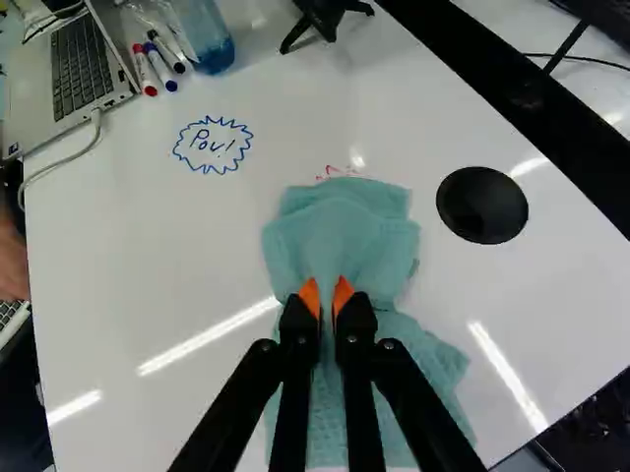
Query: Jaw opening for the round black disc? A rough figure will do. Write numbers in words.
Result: Nine centimetres.
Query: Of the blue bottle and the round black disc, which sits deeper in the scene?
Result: The blue bottle.
